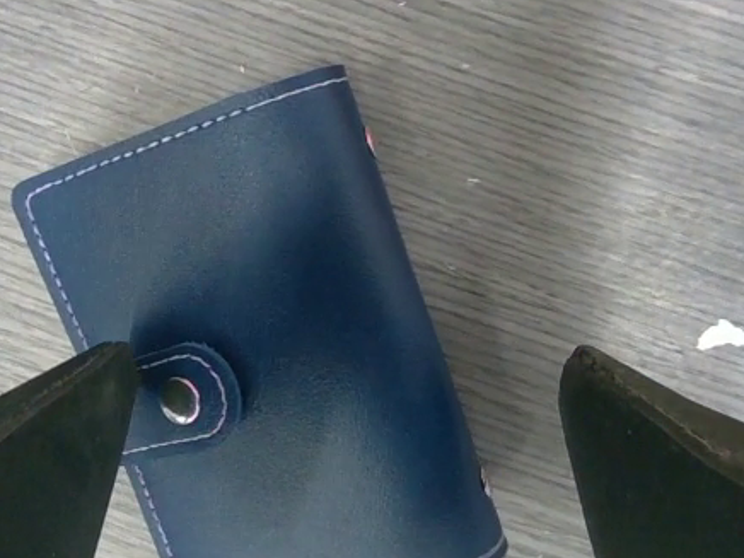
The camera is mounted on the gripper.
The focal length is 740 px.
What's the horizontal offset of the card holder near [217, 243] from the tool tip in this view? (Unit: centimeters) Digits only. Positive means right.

-2.4

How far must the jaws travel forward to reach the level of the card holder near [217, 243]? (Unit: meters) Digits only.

0.014

